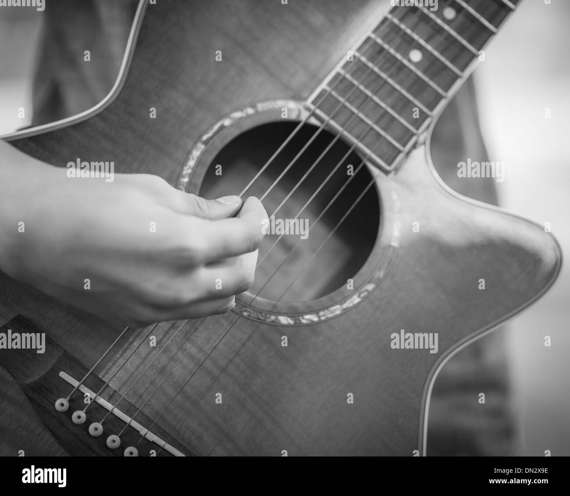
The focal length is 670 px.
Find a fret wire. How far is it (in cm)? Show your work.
Position in the image: (376, 100)
Endpoints: (338, 69), (416, 132)
Apparent span = sqrt((416 - 338)^2 + (132 - 69)^2) = 100 px
Actual span ≈ 5.3 cm
Distance = focal length * actual span / apparent span = 670 * 5.3 / 100 = 35.5 cm
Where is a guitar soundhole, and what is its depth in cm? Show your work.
Position in the image: (302, 258)
Endpoints: (256, 127), (343, 284)
Apparent span = sqrt((343 - 256)^2 + (284 - 127)^2) = 179 px
Actual span ≈ 10.2 cm
Distance = focal length * actual span / apparent span = 670 * 10.2 / 179 = 38.2 cm
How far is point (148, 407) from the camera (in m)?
0.325
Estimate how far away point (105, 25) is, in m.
0.379
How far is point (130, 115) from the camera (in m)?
0.335
